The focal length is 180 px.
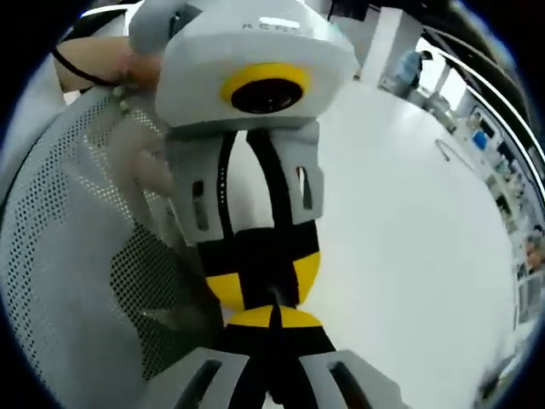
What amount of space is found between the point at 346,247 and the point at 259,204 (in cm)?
9.9

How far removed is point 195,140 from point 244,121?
0.087 ft

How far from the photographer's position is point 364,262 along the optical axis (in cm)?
16.3

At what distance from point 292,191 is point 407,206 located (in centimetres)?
21.4

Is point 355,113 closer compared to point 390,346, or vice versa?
point 390,346

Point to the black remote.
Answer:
[269, 259]

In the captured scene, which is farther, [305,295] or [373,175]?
[373,175]

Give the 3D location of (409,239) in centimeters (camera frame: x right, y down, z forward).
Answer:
(17.3, 2.5, 18.2)

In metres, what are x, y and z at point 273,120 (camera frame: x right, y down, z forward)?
(0.000, -0.046, 0.075)

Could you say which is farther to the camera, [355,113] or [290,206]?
[355,113]

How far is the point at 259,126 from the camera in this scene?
0.080 metres

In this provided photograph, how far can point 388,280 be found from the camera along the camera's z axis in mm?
155

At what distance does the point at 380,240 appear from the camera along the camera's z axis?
177mm

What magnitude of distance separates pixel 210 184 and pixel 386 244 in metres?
0.189

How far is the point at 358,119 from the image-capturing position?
1.036 ft

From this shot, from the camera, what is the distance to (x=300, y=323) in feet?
0.274

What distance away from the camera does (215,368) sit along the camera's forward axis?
4.7 cm

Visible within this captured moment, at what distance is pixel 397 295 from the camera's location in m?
0.147
